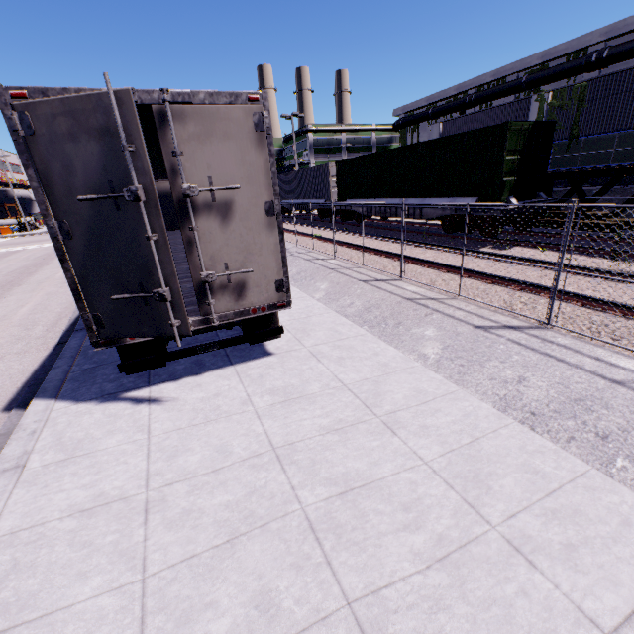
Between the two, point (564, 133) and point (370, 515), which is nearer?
point (370, 515)

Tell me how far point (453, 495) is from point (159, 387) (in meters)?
4.06

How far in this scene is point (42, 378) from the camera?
566cm

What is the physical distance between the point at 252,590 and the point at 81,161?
13.6ft

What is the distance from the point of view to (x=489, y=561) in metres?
2.26

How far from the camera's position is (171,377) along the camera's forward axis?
16.3 feet

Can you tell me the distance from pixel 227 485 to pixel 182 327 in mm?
1891

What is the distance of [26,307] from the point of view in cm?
1026

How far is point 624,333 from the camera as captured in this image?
16.9 ft

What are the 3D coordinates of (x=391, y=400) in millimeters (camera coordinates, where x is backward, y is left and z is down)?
(-4008, -946, 1058)

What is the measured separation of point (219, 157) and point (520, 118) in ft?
74.7

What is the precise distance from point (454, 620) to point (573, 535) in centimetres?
116

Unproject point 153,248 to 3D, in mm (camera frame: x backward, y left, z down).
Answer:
(-3457, 1788, -751)

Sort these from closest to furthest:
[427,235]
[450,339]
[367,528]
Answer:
[367,528] < [450,339] < [427,235]

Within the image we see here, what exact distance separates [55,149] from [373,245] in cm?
1213

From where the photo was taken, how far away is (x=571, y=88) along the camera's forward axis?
16688mm

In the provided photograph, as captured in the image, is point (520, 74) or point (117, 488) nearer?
point (117, 488)

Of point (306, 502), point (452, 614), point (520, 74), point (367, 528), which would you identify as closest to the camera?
point (452, 614)

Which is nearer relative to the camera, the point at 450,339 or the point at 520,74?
the point at 450,339

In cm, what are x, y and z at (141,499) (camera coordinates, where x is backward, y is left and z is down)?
(-296, 164, 171)

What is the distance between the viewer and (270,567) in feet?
7.66

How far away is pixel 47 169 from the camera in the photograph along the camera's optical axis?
131 inches

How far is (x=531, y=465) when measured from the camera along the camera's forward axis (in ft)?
9.73
